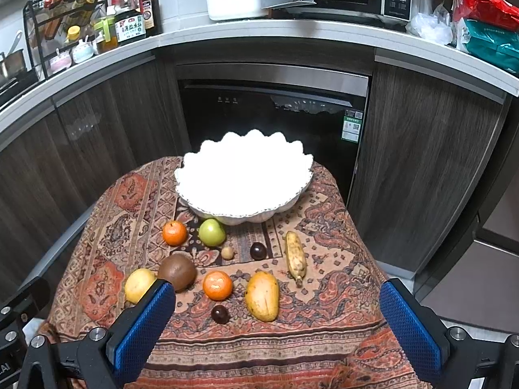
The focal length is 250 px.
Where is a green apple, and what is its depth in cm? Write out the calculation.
Pixel: (211, 233)
Opposite edges: (202, 223), (221, 243)
Apparent span = √((221 − 202)² + (243 − 223)²) = 28 px
Actual span ≈ 4.8 cm
Depth = focal length × actual span ÷ apparent span = 250 × 4.8 ÷ 28 = 42.9 cm
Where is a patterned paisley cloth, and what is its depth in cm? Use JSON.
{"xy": [319, 380], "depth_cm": 26.7}
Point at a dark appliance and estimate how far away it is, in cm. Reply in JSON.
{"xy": [317, 107], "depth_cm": 58.1}
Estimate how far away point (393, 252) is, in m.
0.790
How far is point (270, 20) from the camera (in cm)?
44.0
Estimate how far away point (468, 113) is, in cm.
40.1
